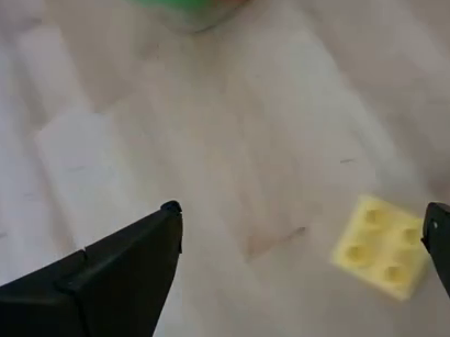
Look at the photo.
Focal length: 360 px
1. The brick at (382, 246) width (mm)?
Looks like 39 mm.
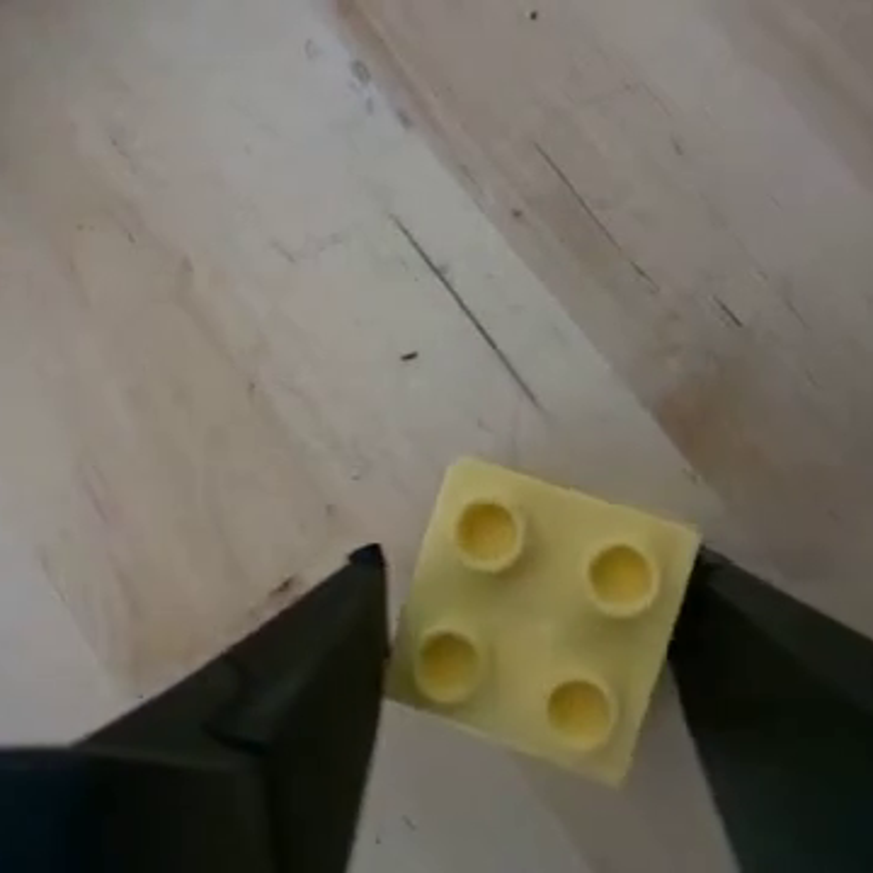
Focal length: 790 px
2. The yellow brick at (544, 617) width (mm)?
Looks like 29 mm.
